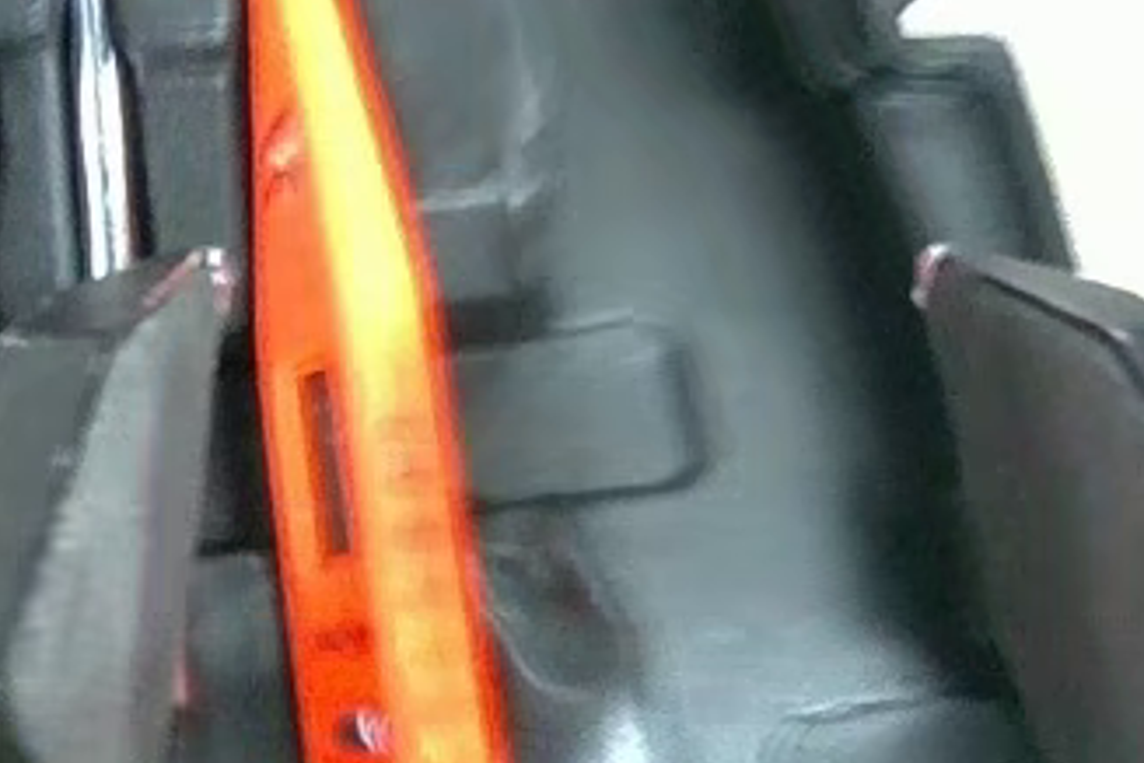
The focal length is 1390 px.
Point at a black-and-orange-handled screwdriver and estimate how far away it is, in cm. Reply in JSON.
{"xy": [407, 747], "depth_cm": 11.4}
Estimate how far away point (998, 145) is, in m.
0.148
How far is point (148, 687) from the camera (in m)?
0.080
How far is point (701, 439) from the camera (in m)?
0.150
